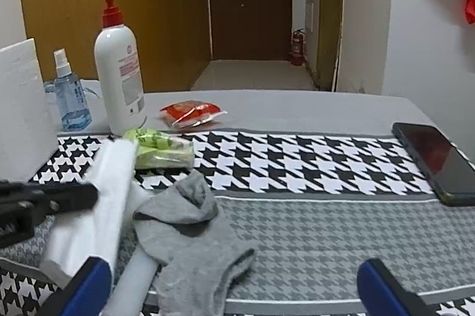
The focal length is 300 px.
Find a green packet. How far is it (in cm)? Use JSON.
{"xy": [160, 147], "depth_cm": 29.5}
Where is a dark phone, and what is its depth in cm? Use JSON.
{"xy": [443, 161], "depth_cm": 28.6}
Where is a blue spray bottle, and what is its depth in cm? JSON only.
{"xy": [68, 96], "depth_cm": 39.1}
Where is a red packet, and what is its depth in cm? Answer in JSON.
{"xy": [192, 112], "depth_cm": 37.5}
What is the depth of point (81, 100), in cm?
41.0
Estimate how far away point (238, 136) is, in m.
0.37
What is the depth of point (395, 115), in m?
0.42
